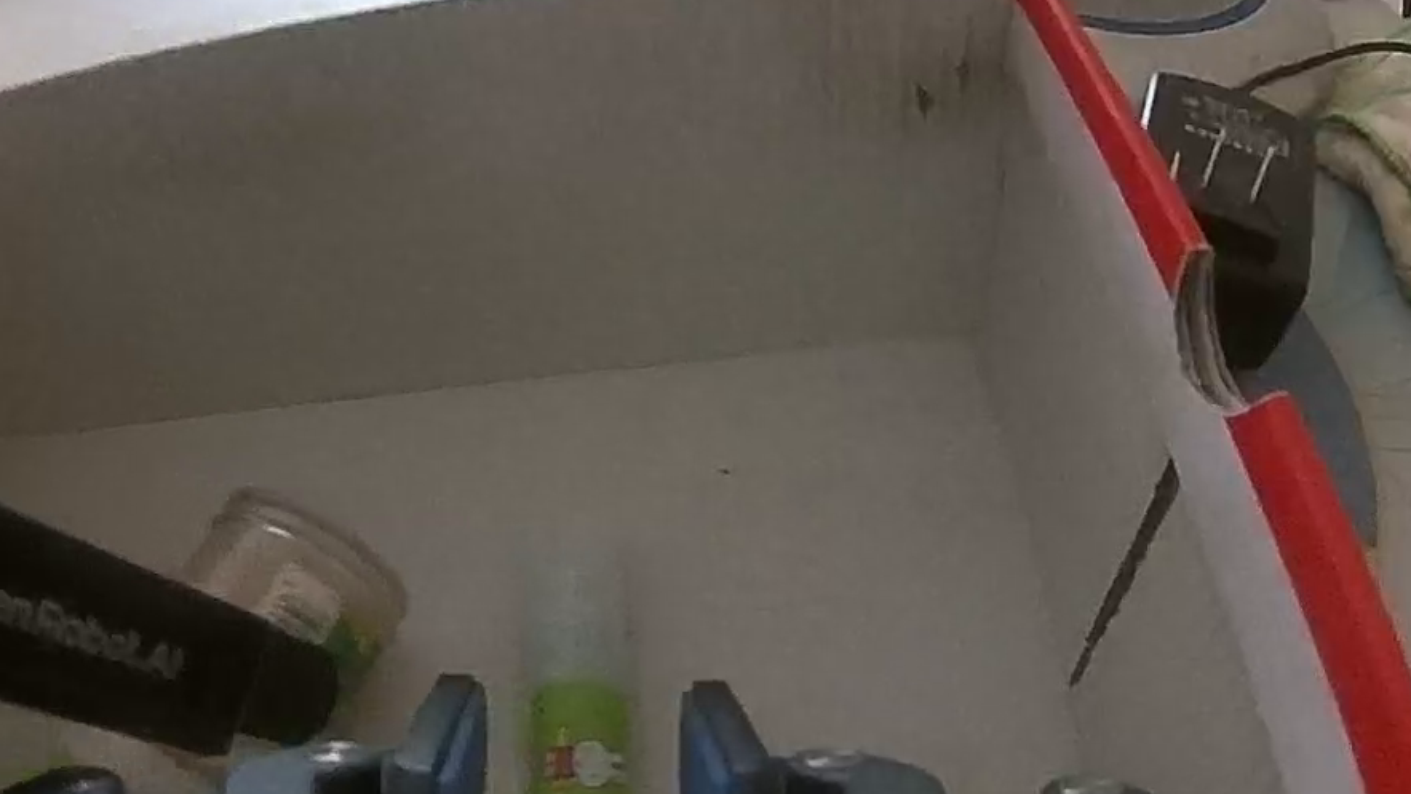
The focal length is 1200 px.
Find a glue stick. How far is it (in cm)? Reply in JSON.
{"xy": [571, 603], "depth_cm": 24.0}
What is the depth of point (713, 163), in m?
0.246
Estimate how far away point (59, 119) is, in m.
0.229
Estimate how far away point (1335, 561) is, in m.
0.123
